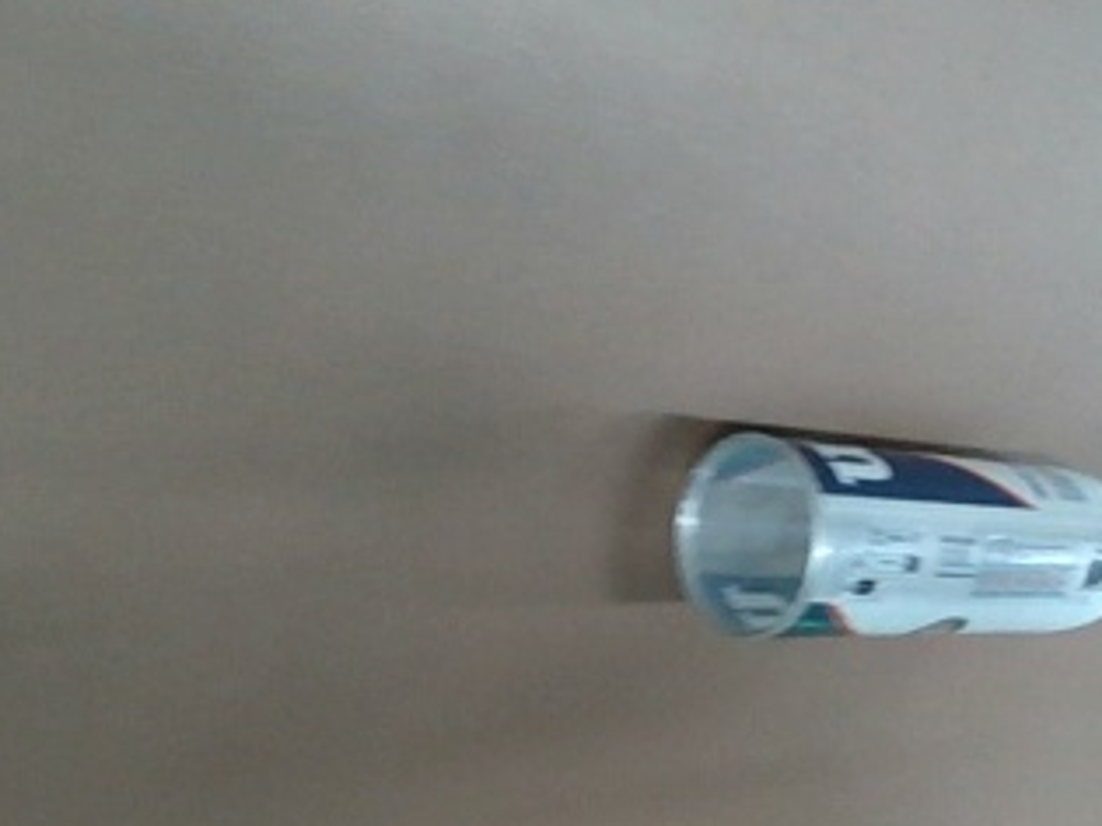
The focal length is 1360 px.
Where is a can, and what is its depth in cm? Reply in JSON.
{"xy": [799, 537], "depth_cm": 48.9}
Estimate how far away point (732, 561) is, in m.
0.51
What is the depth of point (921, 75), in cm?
50.5
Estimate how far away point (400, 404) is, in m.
0.43
